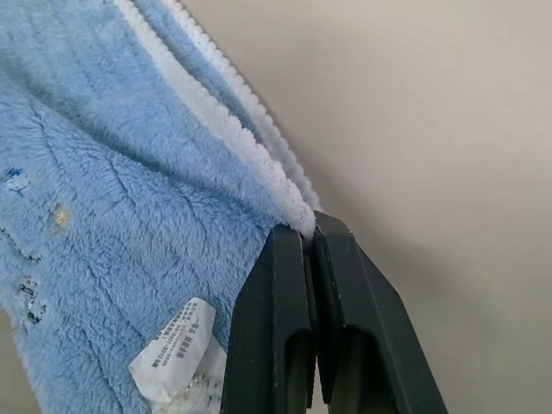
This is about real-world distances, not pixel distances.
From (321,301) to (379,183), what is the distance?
66 millimetres

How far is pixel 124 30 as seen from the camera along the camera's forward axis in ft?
0.44

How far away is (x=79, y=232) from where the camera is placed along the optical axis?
107 millimetres

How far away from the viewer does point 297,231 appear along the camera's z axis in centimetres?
8.0

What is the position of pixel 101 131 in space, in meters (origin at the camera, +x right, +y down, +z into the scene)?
(-0.058, -0.026, 0.116)

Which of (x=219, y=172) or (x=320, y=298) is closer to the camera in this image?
(x=320, y=298)

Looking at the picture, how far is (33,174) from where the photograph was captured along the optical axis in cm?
11.2

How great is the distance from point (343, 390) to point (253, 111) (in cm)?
8.5

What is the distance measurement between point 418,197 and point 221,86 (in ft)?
0.26

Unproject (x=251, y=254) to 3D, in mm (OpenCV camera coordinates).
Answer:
(-6, 14, 98)

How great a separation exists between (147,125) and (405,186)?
0.09 metres

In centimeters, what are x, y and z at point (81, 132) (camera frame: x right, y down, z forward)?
(-6.4, -2.5, 11.4)

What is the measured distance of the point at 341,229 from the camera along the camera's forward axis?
7.7 centimetres

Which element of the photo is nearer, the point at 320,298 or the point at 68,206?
the point at 320,298

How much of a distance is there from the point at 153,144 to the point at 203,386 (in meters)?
0.07

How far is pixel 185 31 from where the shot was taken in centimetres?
12.6

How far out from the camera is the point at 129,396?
0.293 feet

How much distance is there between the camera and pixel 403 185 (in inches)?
4.76

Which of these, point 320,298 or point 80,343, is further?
point 80,343

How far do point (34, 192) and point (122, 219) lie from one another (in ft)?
0.11

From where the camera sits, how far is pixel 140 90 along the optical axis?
121 mm
